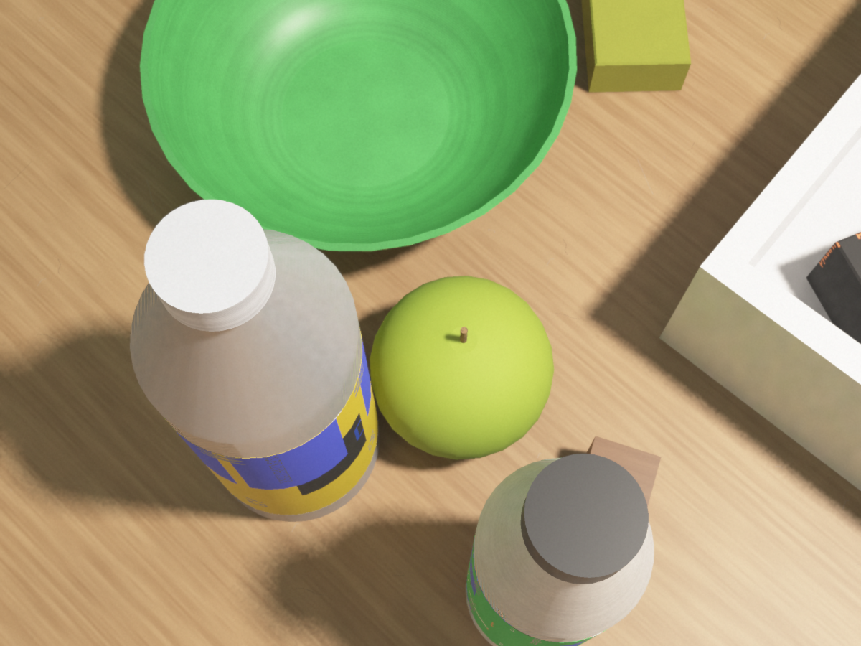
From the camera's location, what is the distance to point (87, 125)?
0.488 m

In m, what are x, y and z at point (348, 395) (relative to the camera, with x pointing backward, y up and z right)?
(-0.328, -0.021, -0.024)

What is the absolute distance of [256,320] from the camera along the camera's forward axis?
28.3 centimetres

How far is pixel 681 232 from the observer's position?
1.537 feet

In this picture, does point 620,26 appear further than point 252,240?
Yes

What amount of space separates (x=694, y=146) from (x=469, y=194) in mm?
107

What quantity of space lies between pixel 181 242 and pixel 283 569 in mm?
191

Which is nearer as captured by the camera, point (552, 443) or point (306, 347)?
point (306, 347)

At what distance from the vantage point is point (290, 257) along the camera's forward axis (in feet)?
0.996

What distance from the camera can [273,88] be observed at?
48.8cm

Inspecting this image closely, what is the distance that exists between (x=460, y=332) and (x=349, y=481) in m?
0.074

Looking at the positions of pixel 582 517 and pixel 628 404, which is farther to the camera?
pixel 628 404

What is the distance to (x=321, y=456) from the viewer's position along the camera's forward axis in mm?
350

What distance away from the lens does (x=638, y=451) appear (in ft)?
1.346

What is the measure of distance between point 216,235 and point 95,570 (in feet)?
0.676

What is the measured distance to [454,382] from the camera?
15.06 inches

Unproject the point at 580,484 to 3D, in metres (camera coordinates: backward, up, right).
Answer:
(-0.269, -0.039, 0.037)

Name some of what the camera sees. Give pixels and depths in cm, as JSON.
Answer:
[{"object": "bowl", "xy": [358, 108], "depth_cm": 48.5}]
